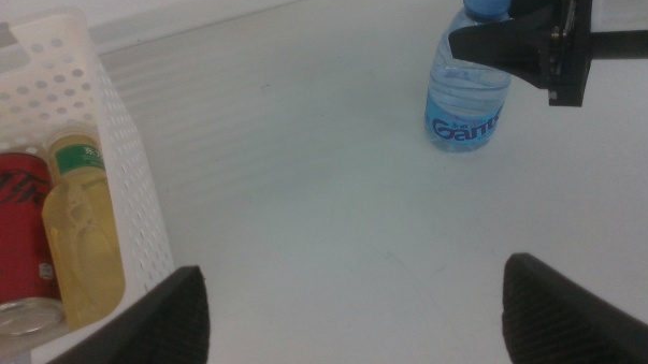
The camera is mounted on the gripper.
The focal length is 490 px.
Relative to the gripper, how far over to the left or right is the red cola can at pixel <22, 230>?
Left 23.0 centimetres
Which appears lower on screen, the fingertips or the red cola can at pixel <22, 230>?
The fingertips
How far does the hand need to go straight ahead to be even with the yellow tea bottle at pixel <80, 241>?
19.8 centimetres
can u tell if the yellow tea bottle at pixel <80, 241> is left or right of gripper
Left
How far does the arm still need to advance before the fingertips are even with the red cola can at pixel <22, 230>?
20.6 centimetres
